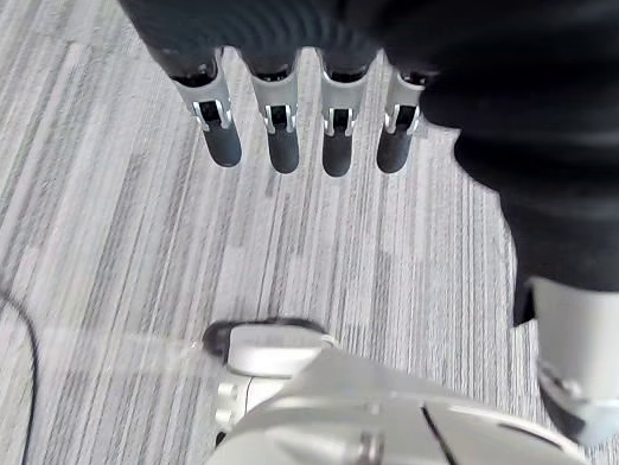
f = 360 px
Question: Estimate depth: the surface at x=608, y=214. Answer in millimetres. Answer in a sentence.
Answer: The camera is 62 mm from the surface at x=608, y=214.

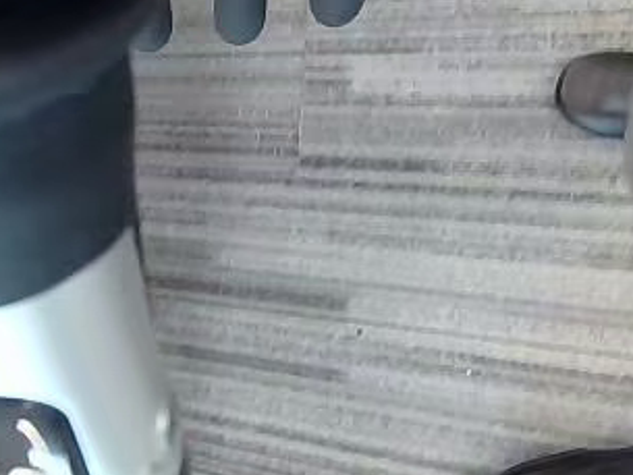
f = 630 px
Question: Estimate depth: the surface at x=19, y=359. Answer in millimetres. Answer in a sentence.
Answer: The camera is 65 mm from the surface at x=19, y=359.

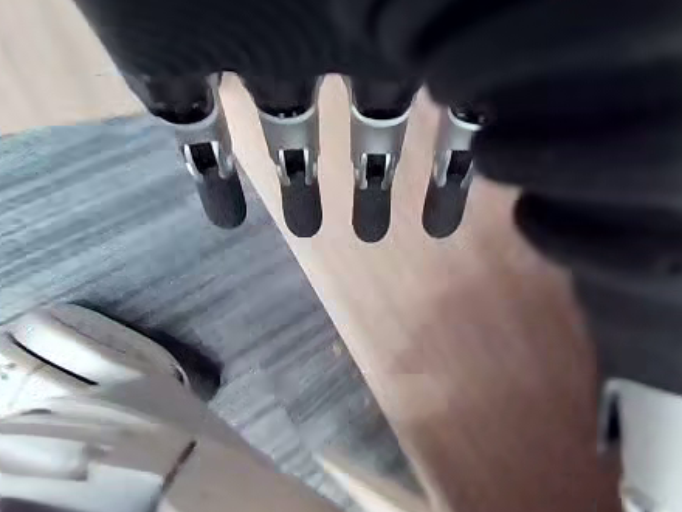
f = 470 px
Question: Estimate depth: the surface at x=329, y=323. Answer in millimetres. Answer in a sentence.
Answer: The camera is 636 mm from the surface at x=329, y=323.

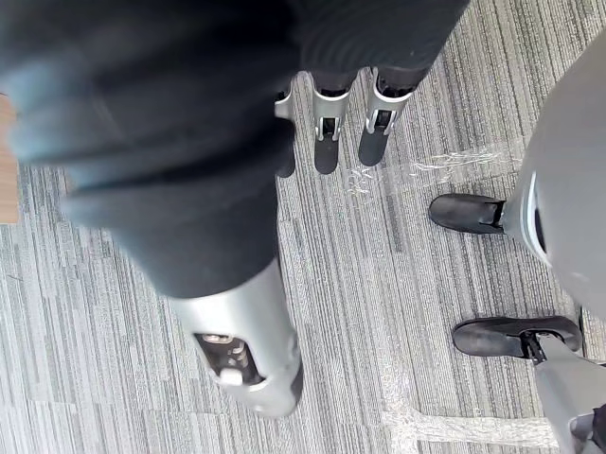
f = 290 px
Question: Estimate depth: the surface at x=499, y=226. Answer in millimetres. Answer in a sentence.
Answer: The camera is 504 mm from the surface at x=499, y=226.

